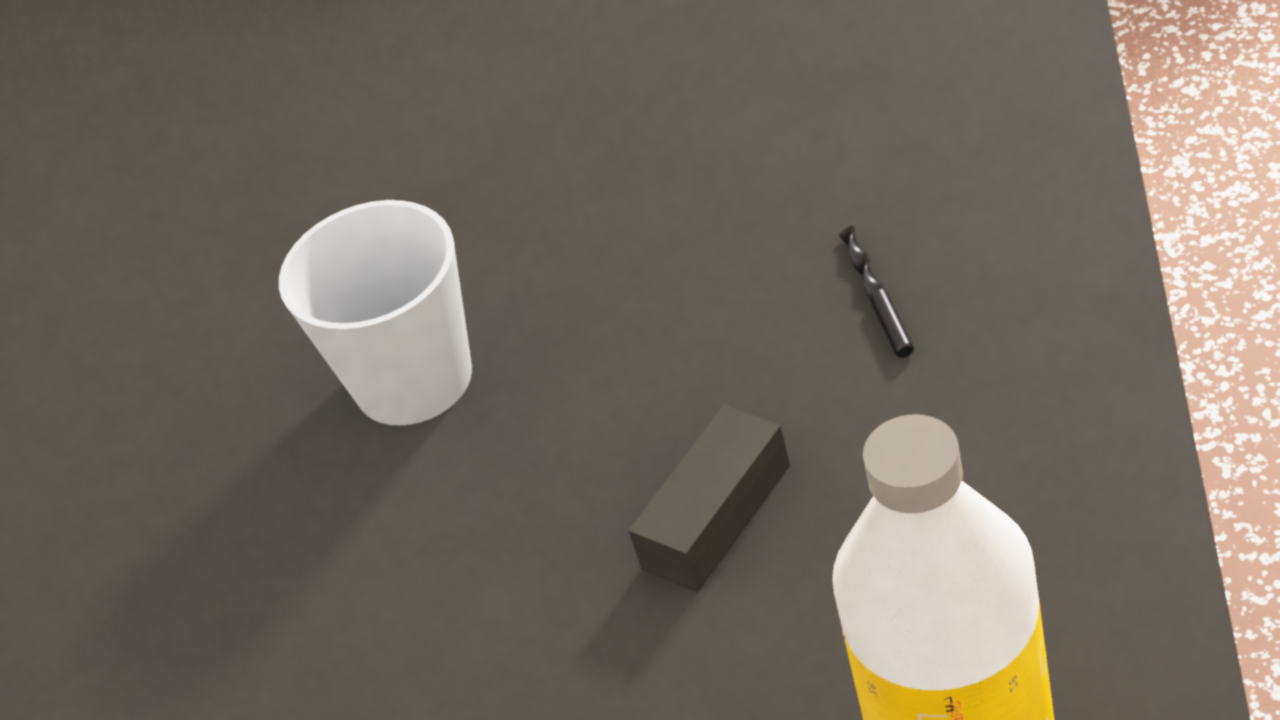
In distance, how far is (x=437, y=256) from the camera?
1047 millimetres

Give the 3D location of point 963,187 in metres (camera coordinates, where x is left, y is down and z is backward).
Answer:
(-0.156, -0.083, -1.088)

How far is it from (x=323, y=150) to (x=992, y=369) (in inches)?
15.78

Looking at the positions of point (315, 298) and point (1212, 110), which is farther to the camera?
point (1212, 110)

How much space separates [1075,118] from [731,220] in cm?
17.5

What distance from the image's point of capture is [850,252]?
3.491 feet

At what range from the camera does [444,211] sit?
1.154 meters

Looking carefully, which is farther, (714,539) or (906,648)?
(714,539)

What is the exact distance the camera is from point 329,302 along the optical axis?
3.466ft

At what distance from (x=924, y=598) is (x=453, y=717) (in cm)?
27.6

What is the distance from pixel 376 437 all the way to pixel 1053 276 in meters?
0.321

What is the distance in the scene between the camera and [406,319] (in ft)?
3.268

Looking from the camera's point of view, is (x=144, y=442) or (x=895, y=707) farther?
(x=144, y=442)

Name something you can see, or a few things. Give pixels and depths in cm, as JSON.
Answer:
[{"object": "bottle", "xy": [938, 590], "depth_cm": 72.5}]

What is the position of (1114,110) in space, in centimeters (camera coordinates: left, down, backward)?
(-23.1, -12.2, -110.4)

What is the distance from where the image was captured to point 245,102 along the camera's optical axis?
4.104 ft

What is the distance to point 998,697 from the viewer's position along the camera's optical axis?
0.757 metres

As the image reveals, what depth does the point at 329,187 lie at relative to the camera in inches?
46.68
